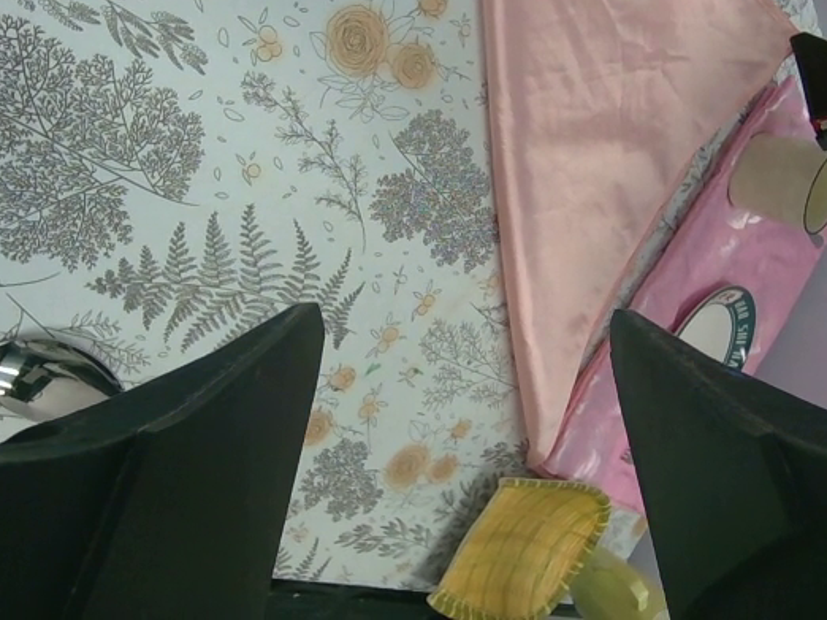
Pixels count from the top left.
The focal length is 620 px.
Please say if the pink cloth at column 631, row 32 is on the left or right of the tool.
right
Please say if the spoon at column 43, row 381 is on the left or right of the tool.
left
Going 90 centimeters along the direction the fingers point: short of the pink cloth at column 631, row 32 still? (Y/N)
N
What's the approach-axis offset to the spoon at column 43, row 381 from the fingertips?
about 5.2 centimeters
